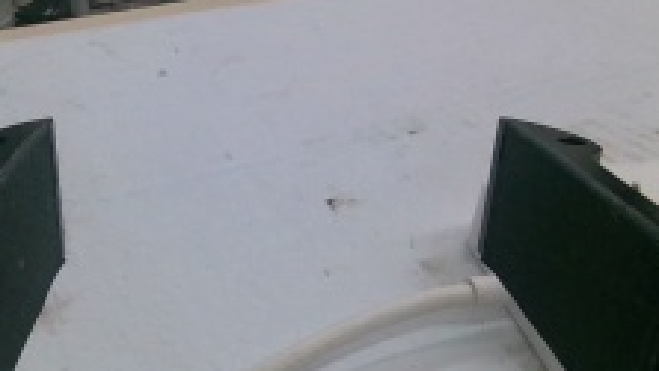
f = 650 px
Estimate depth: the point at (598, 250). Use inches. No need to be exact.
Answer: 4 in.
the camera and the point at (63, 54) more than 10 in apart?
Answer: Yes.
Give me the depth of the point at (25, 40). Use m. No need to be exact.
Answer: 0.41 m.
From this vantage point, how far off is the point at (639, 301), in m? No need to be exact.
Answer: 0.08 m.
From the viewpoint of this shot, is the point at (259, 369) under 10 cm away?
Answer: No.
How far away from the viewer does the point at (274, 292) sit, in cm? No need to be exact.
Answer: 23 cm.
